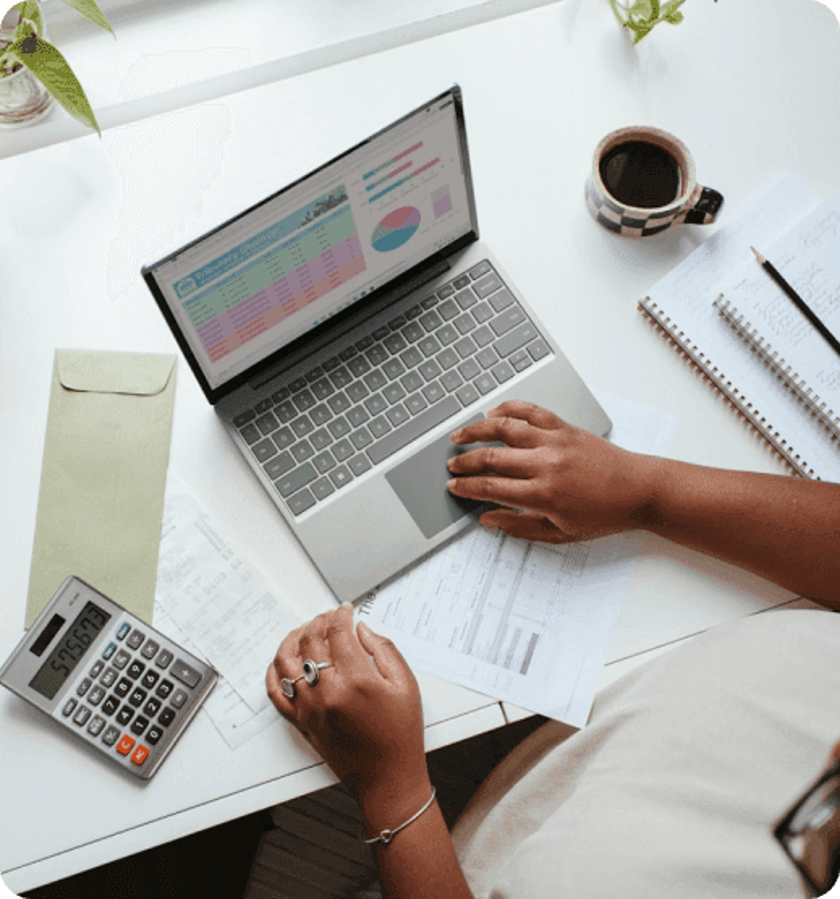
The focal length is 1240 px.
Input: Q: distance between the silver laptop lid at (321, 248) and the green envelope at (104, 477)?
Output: 269mm
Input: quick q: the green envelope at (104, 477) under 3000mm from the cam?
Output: yes
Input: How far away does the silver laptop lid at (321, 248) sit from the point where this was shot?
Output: 1007mm
